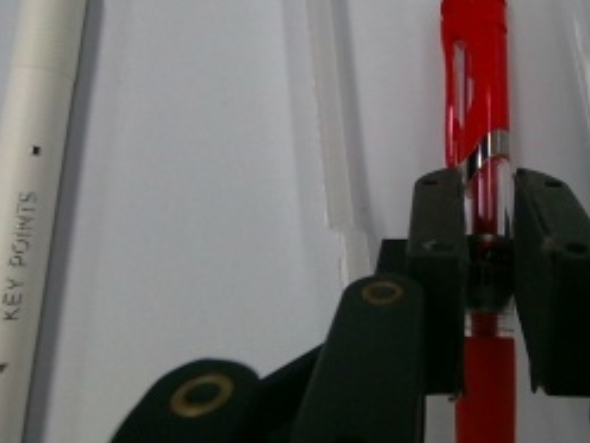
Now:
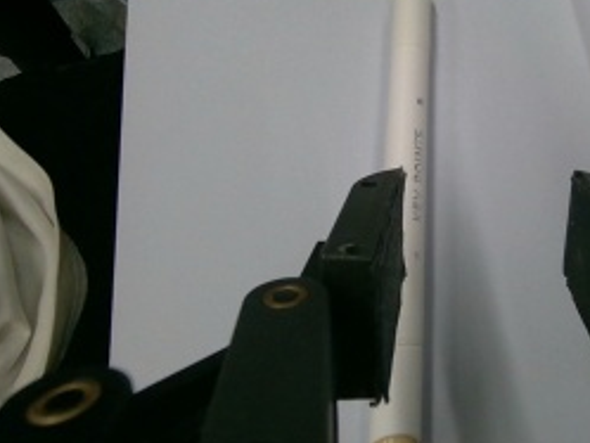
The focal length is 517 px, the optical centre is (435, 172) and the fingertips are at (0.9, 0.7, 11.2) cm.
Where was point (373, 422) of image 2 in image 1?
out of view
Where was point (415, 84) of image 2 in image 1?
[33, 126]
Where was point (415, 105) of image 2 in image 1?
[29, 156]
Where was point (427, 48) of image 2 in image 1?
[65, 68]
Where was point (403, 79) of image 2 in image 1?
[18, 118]
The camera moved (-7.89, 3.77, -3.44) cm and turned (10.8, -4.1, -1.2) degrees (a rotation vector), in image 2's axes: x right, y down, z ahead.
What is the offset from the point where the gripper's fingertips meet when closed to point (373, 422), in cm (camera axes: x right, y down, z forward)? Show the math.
In image 1: out of view, so can't triangulate
Depth ≈ 12.6 cm
Right of the camera = (x - centre x) * depth / focal length = (373 - 435) * 12.6 / 517 = -1.5 cm
Down from the camera = (y - centre y) * depth / focal length = (422 - 172) * 12.6 / 517 = 6.1 cm
From the fingertips = (right, down, depth) - fingertips = (-1.5, 6.1, 12.6) - (0.9, 0.7, 11.2) = (-2.4, 5.4, 1.4) cm
If I closed now, would that point be between the fingertips? no
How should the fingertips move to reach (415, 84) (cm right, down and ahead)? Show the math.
In image 1: (33, 126)
Lens distortion: small
Without the rotation = (33, 126) rotated by (-10.8, 4.1, 1.2) degrees = (89, 216)
Shift in x = 89 - 415 = -326 px
Pixels from centre = 89 - 435 = -346 px
Depth = (focal length * move right - pixels from centre * move ahead) / shift = (517 * (-7.89) - (-346) * (-3.44)) / (-326) = (-4079.13 - 1190.24) / (-326) = -5269.37 / (-326) = 16.2 cm
Right of the camera = (x - centre x) * depth / focal length = (415 - 435) * 16.2 / 517 = -0.6 cm
Down from the camera = (y - centre y) * depth / focal length = (84 - 172) * 16.2 / 517 = -2.8 cm
From the fingertips = (right, down, depth) - fingertips = (-0.6, -2.8, 16.2) - (0.9, 0.7, 11.2) = (-1.5, -3.5, 5.0) cm
If I closed now, would that point be between the fingertips? no
